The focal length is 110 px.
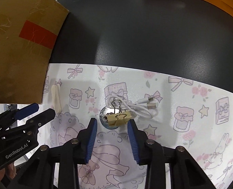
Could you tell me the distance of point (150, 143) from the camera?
0.077 metres

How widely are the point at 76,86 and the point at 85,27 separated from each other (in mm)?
136

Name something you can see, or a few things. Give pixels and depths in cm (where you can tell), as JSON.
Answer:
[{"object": "shiny silver disc", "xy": [104, 119]}, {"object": "gold binder clip", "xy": [119, 120], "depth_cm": 14.1}, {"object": "coiled white USB cable", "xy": [138, 106]}]

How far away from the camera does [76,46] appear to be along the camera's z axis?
198mm

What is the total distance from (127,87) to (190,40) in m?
0.138

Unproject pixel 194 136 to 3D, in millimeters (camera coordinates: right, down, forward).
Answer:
(121, 63, 119)

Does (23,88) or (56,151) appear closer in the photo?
(56,151)

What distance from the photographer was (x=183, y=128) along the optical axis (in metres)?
0.127

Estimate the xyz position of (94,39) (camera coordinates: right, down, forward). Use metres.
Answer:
(-0.041, -0.108, 0.184)

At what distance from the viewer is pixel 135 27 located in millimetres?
159

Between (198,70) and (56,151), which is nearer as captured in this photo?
(56,151)

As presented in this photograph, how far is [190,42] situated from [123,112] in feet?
0.533

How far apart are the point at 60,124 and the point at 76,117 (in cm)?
5.5

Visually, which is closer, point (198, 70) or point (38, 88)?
point (198, 70)

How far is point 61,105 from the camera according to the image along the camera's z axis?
0.199 metres

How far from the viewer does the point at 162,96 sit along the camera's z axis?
14.1cm

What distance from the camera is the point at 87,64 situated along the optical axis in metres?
0.184

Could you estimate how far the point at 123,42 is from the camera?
0.164m
